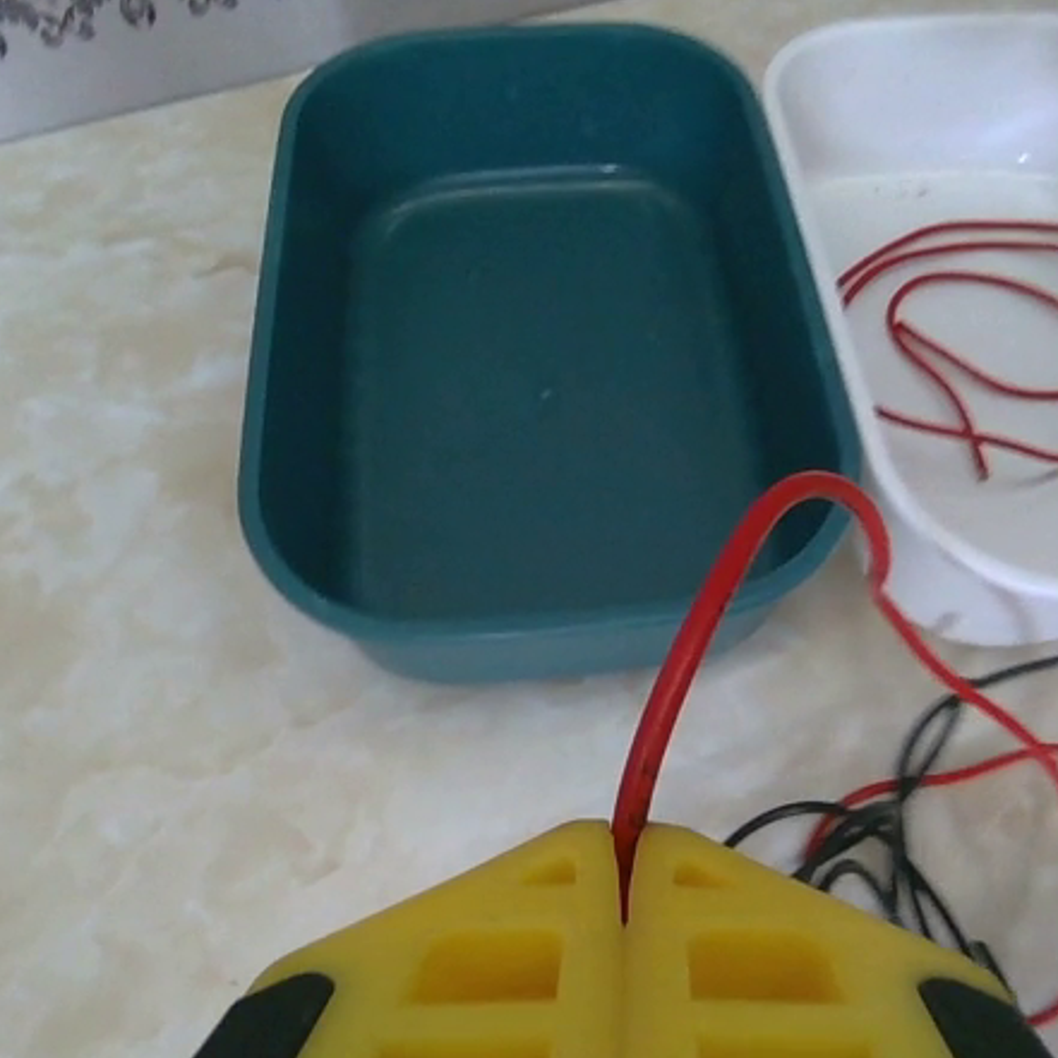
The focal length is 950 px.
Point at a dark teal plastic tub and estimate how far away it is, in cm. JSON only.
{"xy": [540, 358], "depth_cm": 34.8}
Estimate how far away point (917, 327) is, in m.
0.36
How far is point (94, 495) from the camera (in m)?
0.32
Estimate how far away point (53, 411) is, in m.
0.34
